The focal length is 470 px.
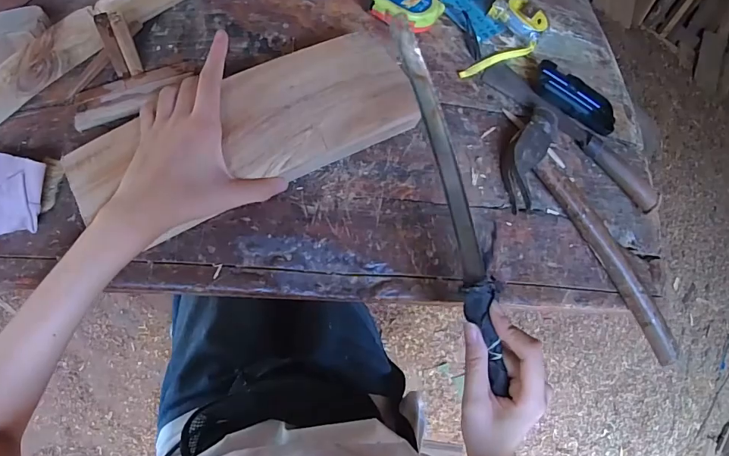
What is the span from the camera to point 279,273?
0.388m

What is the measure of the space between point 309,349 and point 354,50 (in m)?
0.392

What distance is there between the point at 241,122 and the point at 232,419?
309 mm

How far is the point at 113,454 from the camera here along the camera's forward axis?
3.314 ft

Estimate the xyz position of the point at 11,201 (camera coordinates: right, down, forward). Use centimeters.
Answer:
(-30.1, -3.5, 32.0)

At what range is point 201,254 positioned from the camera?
373 millimetres

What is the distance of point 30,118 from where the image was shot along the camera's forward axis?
14.49 inches

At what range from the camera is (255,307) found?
0.645 metres

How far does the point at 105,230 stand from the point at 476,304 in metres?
0.271

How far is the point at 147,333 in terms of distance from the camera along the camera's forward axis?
1146mm

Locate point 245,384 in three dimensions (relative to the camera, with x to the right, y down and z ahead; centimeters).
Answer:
(-12.6, 16.9, 46.9)

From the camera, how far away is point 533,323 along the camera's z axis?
140.0cm

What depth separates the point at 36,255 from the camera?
0.332 m

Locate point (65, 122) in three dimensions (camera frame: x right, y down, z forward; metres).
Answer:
(-0.280, -0.114, 0.375)

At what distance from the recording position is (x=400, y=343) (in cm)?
127.9
